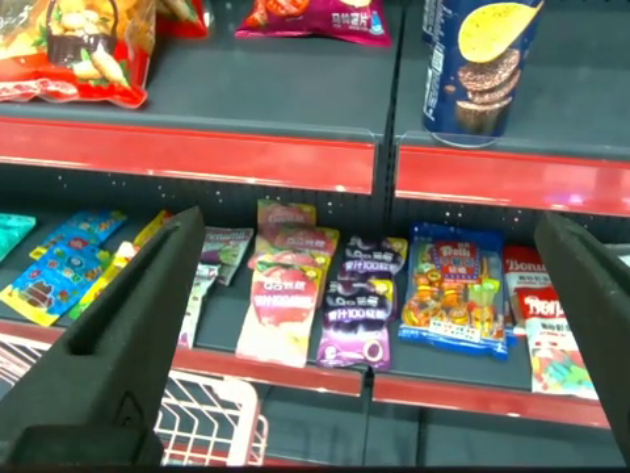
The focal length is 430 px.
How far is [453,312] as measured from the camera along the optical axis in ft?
2.140

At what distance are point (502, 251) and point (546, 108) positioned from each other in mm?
420

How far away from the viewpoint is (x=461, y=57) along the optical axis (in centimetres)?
28.4

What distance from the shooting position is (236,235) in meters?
0.795

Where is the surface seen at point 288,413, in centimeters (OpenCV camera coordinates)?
(-5.0, 33.0, 80.9)

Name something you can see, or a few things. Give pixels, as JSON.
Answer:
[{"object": "wire cart", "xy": [205, 414]}]

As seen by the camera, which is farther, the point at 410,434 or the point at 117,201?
the point at 117,201

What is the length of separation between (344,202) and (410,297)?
0.680 ft

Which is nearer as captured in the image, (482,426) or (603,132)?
(603,132)

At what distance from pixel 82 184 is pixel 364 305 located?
24.72 inches

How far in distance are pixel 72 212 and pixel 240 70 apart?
66.4cm

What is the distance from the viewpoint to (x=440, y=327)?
0.637 metres

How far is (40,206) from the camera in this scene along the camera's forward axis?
0.943m

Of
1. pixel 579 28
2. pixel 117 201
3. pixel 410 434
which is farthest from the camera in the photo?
pixel 117 201

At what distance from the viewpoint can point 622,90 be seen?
0.376 meters

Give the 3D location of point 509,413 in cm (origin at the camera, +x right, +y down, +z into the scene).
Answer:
(28.5, 25.9, 61.8)

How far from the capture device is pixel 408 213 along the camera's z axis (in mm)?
766

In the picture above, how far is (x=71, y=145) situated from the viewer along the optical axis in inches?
15.73
